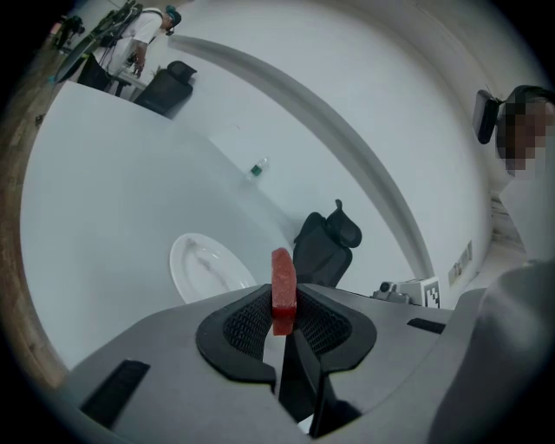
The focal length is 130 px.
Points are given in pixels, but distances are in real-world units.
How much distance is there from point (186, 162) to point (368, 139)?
94.1cm

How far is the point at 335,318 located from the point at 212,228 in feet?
0.849

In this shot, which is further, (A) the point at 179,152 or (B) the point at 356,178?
(B) the point at 356,178

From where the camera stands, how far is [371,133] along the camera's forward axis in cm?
61.8

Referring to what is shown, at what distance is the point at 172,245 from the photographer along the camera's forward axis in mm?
153

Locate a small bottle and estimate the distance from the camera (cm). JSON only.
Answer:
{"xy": [256, 167], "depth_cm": 84.2}

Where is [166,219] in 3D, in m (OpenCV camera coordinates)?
(-0.182, -0.003, 0.174)

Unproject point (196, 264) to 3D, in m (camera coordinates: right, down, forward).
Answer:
(-0.117, 0.060, 0.162)

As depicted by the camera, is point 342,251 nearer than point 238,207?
No

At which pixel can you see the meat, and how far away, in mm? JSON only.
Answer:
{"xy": [284, 280], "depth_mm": 101}

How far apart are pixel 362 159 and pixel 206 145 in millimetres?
1043

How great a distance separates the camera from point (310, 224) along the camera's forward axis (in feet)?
1.857

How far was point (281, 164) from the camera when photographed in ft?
2.827

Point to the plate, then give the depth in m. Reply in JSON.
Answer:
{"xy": [204, 267], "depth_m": 0.168}

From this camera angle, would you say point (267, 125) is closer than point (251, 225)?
No

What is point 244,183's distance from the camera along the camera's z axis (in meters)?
0.727

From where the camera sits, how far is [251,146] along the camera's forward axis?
85.5cm

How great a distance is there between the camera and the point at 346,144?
0.776 m

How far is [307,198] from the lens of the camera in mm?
892

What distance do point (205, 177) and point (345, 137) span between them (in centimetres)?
89.7
